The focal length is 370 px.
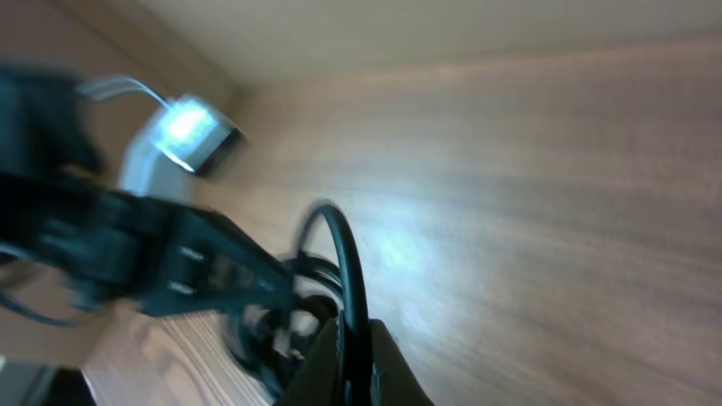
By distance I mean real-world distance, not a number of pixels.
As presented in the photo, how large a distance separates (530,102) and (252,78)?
0.702 m

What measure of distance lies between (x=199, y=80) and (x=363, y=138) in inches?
21.80

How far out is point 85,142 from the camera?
0.766 ft

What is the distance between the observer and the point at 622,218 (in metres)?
0.341

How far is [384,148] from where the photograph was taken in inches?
22.27

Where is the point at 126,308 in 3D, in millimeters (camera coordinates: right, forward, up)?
(-528, 832, -244)

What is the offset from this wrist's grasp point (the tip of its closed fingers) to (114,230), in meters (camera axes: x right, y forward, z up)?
(-0.131, 0.102, 0.019)

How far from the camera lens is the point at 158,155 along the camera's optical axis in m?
0.224

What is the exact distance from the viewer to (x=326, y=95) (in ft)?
2.367

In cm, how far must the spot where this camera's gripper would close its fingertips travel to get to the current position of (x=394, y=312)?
35.8

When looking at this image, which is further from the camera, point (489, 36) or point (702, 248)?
point (489, 36)

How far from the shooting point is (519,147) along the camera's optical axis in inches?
17.07

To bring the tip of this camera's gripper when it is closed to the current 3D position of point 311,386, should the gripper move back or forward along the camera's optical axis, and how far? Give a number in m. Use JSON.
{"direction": "back", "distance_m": 0.034}

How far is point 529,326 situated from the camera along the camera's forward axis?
0.348 m

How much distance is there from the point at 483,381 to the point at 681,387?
0.488ft

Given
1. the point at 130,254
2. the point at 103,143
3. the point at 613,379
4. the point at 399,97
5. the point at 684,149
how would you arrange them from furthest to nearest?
the point at 103,143
the point at 399,97
the point at 684,149
the point at 613,379
the point at 130,254

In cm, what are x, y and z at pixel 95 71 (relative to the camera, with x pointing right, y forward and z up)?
(-55.4, 76.6, 27.6)

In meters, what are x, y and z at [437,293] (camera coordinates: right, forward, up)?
(0.091, 0.415, -0.104)

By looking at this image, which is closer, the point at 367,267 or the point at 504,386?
the point at 504,386

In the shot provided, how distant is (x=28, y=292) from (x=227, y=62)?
2.142ft

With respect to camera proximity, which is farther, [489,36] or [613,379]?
[489,36]

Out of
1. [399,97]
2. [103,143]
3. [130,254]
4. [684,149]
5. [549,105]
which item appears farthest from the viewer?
[103,143]

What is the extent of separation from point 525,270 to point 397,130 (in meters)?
0.286

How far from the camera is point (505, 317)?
0.363m

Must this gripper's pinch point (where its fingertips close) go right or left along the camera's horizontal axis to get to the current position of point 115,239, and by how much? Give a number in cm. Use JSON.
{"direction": "left", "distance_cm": 13.1}

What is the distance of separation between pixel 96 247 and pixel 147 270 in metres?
0.028

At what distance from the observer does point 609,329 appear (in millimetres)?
312
